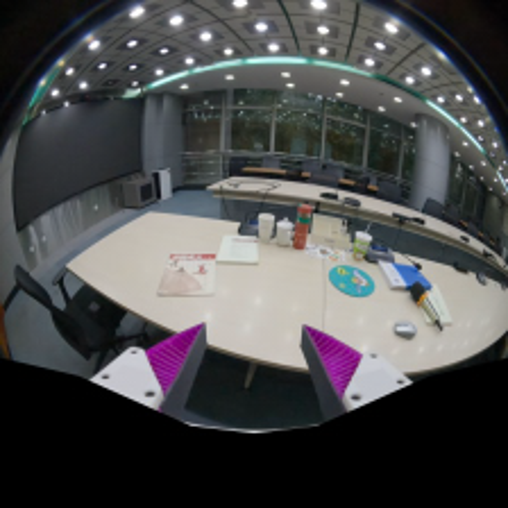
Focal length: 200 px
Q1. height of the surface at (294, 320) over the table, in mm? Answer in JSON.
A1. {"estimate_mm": 0}

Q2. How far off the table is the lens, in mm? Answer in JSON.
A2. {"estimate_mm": 482}

